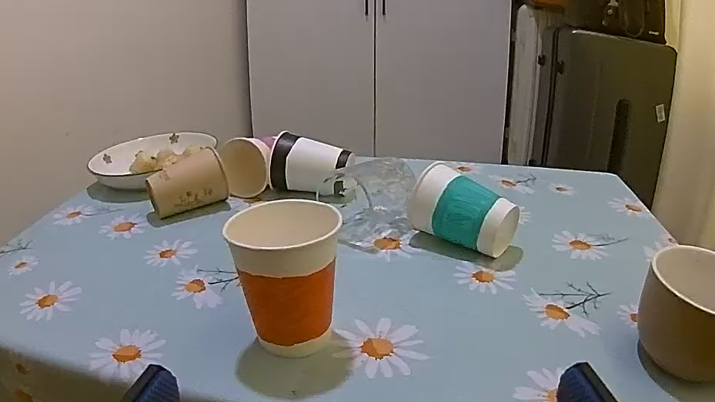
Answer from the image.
If the camera may only move in a straight line, which of the orange-sleeved paper cup seen at <286, 224> or the brown paper cup seen at <192, 182> is the shorter trip to bump?
Answer: The orange-sleeved paper cup.
Asked to hand over the right-hand one of the two as seen in the picture, which would you give, the brown paper cup seen at <192, 182> or the teal-sleeved cup seen at <449, 206>?
Answer: The teal-sleeved cup.
Trimming the picture from its left side, which would disappear sooner: the orange-sleeved paper cup seen at <286, 224> or the teal-sleeved cup seen at <449, 206>?
Answer: The orange-sleeved paper cup.
If this photo were printed and then turned round through a half circle, which side would the brown paper cup seen at <192, 182> be on, left or right?
Answer: Right.
